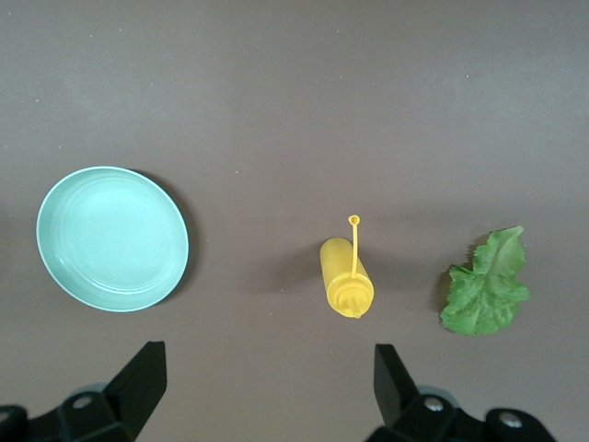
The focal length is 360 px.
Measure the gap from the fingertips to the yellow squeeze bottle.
Roughly 19.5cm.
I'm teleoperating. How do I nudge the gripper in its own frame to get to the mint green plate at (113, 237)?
Left by 23.7cm, up by 0.2cm, forward by 32.5cm.
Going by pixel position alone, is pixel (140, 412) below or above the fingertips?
Below.
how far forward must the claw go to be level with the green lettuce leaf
Roughly 32.8cm.
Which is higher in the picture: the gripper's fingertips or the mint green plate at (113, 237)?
The mint green plate at (113, 237).
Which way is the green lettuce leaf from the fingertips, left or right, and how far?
Right by 28.1cm.
